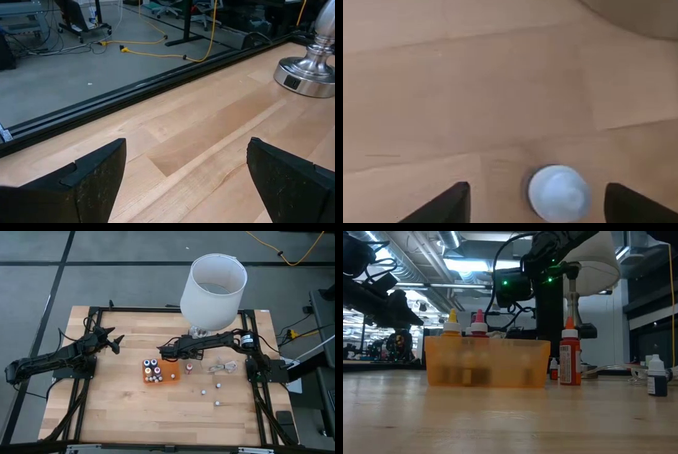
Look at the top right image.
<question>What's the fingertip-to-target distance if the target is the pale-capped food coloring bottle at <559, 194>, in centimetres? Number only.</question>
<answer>0.8</answer>
